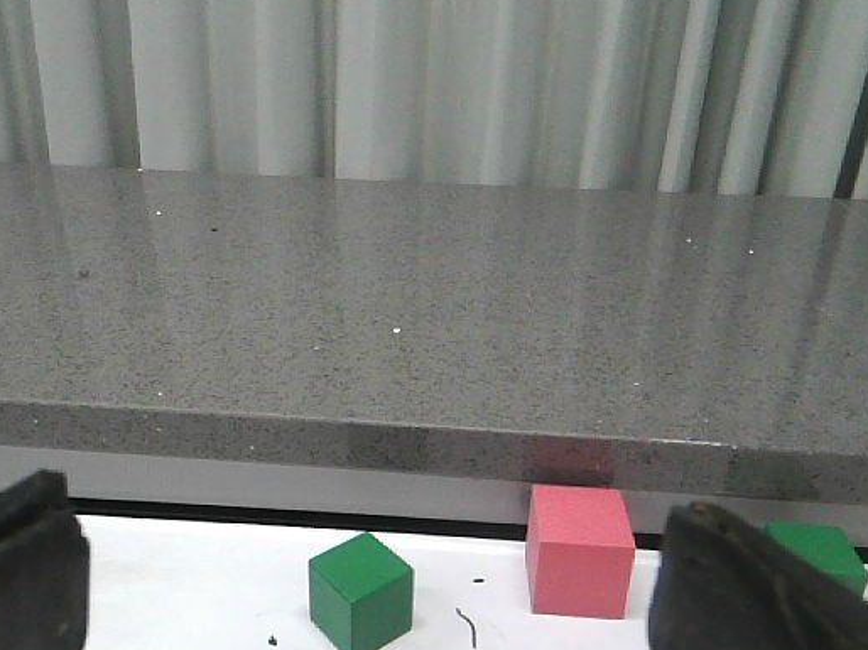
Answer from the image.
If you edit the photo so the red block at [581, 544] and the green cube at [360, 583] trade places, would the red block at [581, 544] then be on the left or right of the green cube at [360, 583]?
Left
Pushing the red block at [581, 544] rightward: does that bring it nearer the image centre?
No
